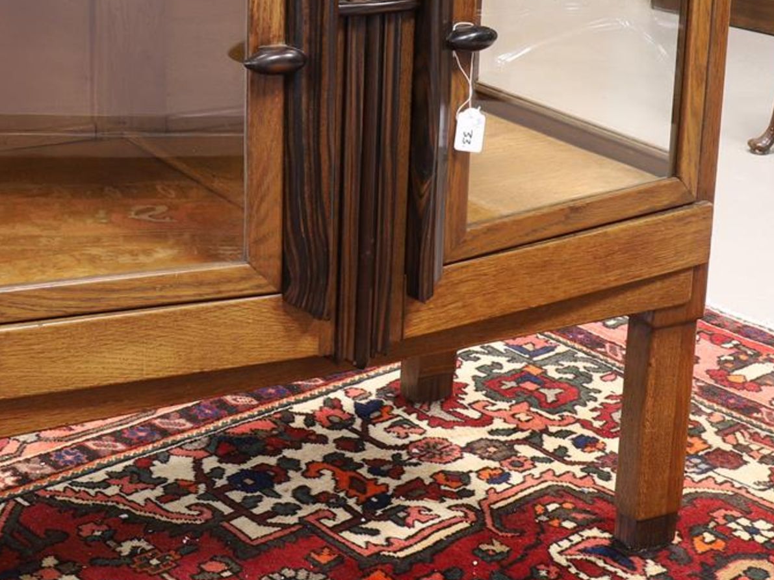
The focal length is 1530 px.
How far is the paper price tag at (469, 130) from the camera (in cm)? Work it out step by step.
Endpoints: (472, 106), (467, 153)
True size ~ 4.6 cm
Apparent size = sqrt((472 - 467)**2 + (153 - 106)**2) = 47 px
Distance = focal length * true size / apparent size = 1530 * 4.6 / 47 = 149.7 cm
